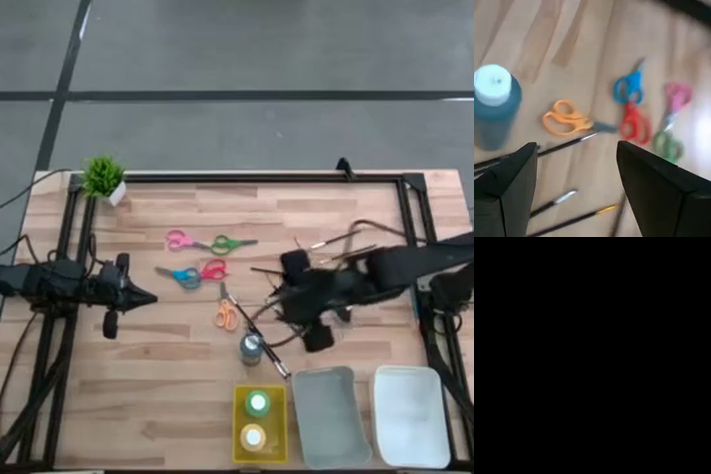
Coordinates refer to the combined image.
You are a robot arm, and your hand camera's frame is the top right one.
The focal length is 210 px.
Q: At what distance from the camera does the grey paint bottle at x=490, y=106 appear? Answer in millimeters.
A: Its depth is about 157mm.
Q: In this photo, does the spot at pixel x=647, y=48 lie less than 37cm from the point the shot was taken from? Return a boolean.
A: False
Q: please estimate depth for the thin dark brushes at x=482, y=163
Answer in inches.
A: Approximately 10.4in.
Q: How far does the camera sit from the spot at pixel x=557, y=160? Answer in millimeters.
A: About 311mm.
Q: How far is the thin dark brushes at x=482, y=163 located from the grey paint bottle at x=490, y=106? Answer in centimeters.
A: Best guess: 14.2cm.
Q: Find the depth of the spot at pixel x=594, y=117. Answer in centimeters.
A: Its depth is about 36.2cm.
